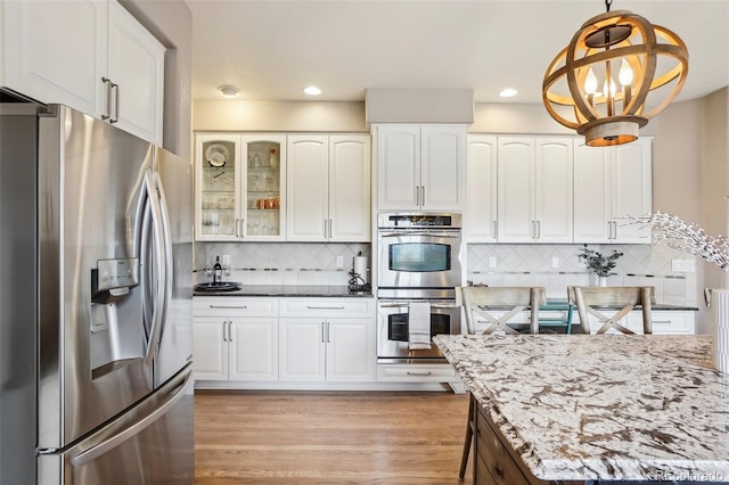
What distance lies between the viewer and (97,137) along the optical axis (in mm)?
1316

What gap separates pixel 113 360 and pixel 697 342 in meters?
2.41

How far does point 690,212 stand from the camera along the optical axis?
357 cm

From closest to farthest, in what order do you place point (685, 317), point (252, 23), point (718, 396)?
point (718, 396), point (252, 23), point (685, 317)

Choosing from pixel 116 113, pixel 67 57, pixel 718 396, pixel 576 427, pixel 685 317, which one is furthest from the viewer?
pixel 685 317

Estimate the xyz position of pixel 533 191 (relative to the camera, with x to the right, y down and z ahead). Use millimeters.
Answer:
(1626, -487, 3732)

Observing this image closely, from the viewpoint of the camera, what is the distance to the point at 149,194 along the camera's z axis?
157 centimetres

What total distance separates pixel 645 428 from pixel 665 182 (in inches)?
148

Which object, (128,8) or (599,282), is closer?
(128,8)

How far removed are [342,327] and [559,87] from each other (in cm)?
279

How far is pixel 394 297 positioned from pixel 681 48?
257 centimetres

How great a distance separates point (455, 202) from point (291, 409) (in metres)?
2.22

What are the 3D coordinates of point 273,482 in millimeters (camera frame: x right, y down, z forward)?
(-493, 1307, 2115)

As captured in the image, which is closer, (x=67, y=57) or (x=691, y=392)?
(x=691, y=392)

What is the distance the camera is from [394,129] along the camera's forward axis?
3477 millimetres

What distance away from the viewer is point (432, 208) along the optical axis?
3.48 m

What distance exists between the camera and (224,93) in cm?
357

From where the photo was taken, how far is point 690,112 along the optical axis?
361 cm

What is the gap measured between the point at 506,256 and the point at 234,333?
2.72 meters

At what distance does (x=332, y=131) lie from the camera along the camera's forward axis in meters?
3.76

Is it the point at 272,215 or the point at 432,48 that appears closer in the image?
the point at 432,48

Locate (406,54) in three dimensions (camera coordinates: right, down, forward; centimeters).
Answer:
(30, -138, 284)

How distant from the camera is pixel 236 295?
11.1 feet
